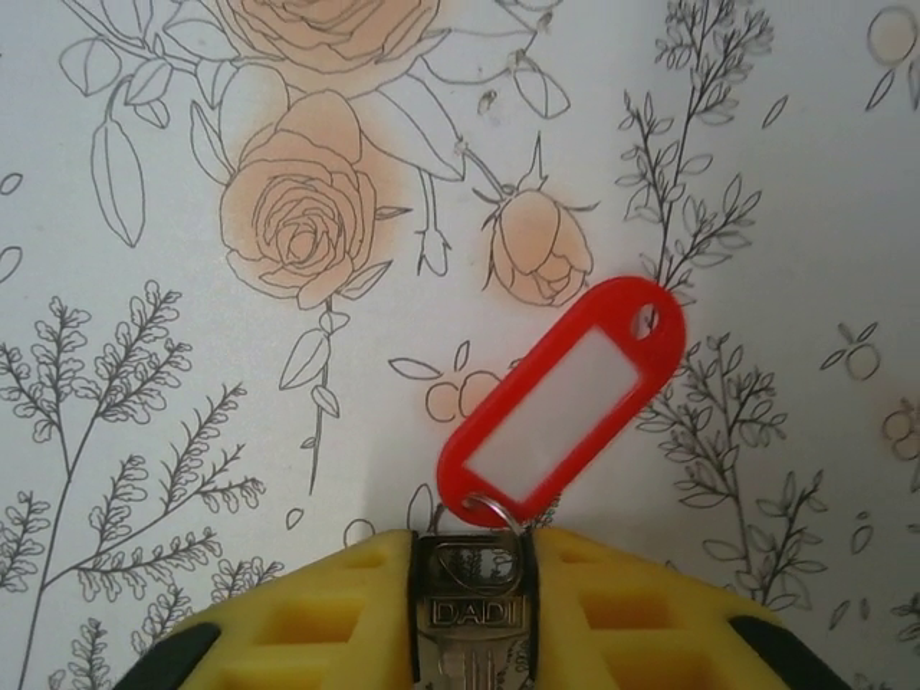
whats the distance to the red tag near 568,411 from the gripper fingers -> About 1.2 inches from the red tag near 568,411.
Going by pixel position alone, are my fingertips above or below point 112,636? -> In the photo, the fingertips are above point 112,636.
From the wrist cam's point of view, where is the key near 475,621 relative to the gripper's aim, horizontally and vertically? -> Slide 0.0 inches to the right and 0.5 inches down.
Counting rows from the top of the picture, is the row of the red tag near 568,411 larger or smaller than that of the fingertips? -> The row number is smaller for the red tag near 568,411.
